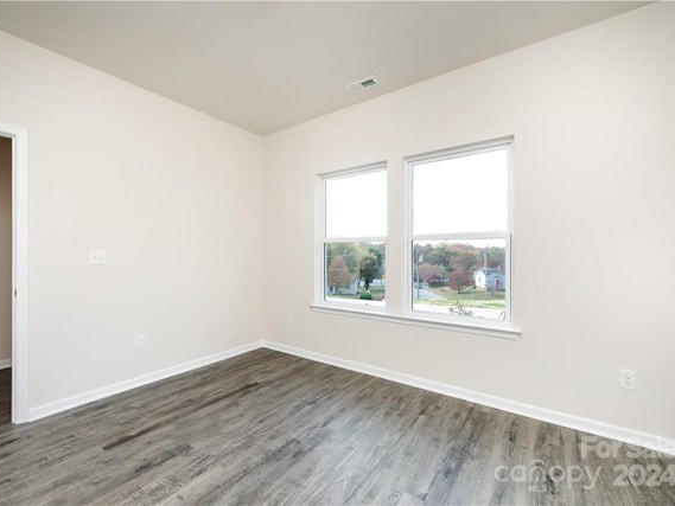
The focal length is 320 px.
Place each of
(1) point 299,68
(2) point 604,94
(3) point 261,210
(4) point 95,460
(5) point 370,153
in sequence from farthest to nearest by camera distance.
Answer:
1. (3) point 261,210
2. (5) point 370,153
3. (1) point 299,68
4. (2) point 604,94
5. (4) point 95,460

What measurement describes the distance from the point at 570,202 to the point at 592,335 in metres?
0.95

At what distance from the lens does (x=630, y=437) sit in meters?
2.14

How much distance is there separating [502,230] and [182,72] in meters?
3.07

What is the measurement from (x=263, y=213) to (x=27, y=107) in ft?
7.99

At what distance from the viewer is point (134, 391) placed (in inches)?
110

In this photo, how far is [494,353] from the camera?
2609 mm

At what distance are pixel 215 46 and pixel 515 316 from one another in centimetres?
315

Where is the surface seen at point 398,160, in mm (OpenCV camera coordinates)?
(583, -906, 3113)

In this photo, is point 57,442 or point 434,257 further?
point 434,257

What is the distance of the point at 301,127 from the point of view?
3.82m

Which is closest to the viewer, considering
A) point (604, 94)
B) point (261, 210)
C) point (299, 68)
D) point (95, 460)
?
point (95, 460)

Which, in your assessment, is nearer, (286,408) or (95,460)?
(95,460)

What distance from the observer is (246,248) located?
4.02 metres

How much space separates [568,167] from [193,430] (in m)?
3.27

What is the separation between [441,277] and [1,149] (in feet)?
16.0

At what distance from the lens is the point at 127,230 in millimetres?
2855

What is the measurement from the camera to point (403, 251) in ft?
10.2

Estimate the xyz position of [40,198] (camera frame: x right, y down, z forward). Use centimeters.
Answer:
(-229, -42, 233)

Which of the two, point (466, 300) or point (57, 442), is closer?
point (57, 442)

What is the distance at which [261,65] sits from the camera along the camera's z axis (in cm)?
265

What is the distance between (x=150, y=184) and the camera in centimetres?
301

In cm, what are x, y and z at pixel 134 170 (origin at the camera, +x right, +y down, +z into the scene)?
(-192, -79, 290)
